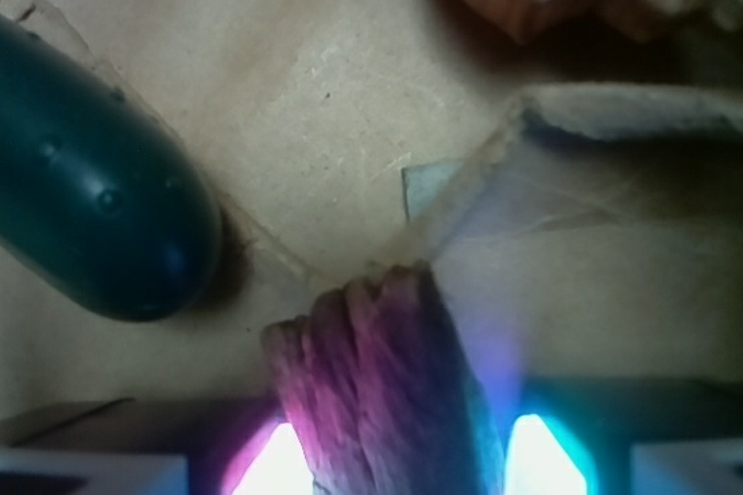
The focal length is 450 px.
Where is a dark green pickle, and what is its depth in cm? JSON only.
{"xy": [91, 182], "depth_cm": 3.9}
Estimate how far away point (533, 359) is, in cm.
5.8
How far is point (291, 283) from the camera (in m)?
0.060
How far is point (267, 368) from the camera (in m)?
0.061
